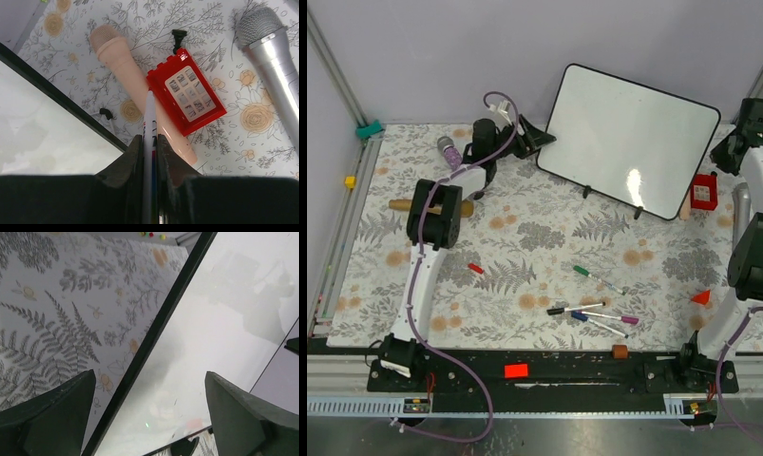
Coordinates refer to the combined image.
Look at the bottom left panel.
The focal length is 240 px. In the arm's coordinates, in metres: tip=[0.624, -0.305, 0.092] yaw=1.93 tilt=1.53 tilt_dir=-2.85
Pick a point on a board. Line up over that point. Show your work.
Board: at (226, 305)
Going straight down, the gripper lands at: (148, 376)
Error right in the picture ≈ 0.023 m
Error up in the picture ≈ 0.053 m
Picture right, in the arm's axes = (cos(yaw), sin(yaw)) = (cos(1.93), sin(1.93)) = (-0.352, 0.936)
Picture up, in the arm's axes = (-sin(yaw), cos(yaw)) = (-0.936, -0.352)
Move = error right × picture right + error up × picture up = 0.023 × (-0.352, 0.936) + 0.053 × (-0.936, -0.352) = (-0.058, 0.003) m
New position = tip + move = (0.624, -0.305) + (-0.058, 0.003) = (0.566, -0.302) m
Distance to move = √((-0.058)² + 0.003²) = 0.058 m
Lined up already (within 0.02 m)? 0.058 ≥ 0.02, so no
